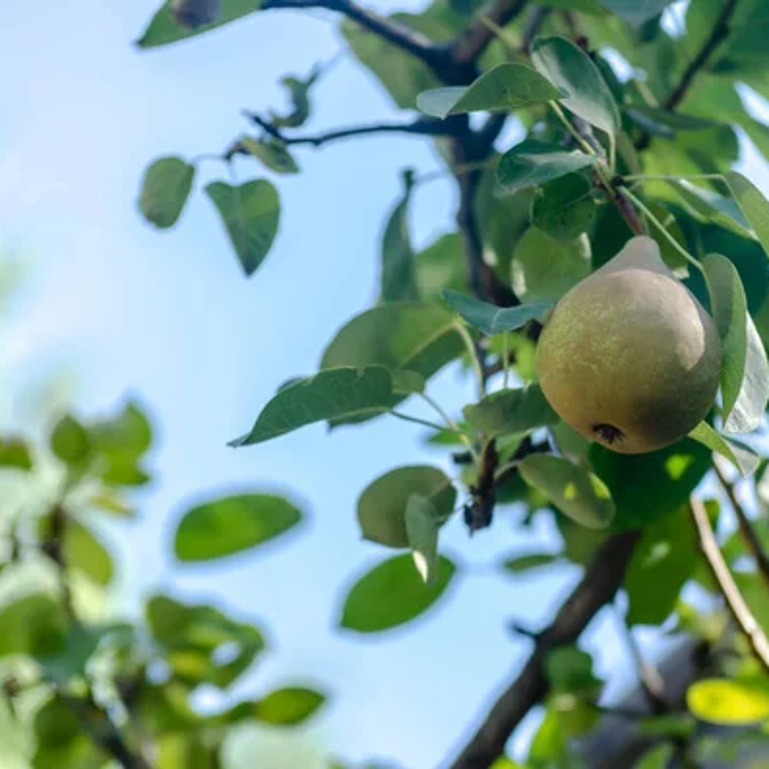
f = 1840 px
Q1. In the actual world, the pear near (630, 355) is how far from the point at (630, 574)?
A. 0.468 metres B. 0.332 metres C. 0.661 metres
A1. B.

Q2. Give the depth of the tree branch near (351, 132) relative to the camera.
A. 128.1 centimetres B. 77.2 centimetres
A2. B.

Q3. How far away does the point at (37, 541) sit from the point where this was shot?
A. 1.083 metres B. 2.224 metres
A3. A.

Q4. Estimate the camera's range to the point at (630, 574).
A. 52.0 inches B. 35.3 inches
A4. B.

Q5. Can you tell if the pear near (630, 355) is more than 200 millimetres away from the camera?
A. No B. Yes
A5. B.

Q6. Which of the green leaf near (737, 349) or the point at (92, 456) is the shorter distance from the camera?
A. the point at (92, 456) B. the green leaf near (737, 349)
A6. B.

